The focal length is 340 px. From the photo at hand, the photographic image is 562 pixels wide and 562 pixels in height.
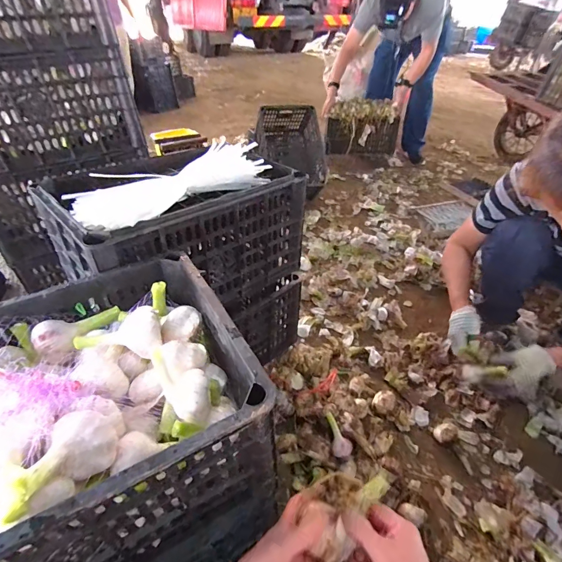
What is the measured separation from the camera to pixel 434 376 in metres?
0.960

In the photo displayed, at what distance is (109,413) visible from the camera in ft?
1.137

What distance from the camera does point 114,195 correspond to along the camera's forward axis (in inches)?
19.75

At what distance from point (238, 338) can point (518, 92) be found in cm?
216.0

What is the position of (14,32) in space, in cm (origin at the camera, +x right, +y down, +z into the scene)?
(-54.0, -50.2, 69.8)

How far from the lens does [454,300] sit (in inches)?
34.85

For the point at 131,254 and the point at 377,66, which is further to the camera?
the point at 377,66

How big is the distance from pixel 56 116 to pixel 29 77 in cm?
8.3

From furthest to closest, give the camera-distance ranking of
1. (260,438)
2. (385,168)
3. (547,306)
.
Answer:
(385,168) > (547,306) > (260,438)

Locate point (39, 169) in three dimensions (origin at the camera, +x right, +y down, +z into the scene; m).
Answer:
(-0.585, -0.269, 0.832)

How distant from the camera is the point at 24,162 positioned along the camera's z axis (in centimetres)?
82.4

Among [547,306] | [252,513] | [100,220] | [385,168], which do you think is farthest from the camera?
[385,168]

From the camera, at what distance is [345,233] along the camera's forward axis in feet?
4.866

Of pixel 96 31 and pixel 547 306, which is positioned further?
pixel 547 306

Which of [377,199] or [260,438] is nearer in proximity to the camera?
[260,438]

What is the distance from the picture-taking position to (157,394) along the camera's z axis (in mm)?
378

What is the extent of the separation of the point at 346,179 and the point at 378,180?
0.180 metres

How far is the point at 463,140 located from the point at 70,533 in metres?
2.667

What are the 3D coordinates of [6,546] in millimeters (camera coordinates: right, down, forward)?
(-189, 183, 233)

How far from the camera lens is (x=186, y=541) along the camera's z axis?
0.408m

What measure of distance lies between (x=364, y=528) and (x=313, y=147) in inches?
68.88

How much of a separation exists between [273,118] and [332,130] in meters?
0.389

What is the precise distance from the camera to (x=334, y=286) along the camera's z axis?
125.1 cm
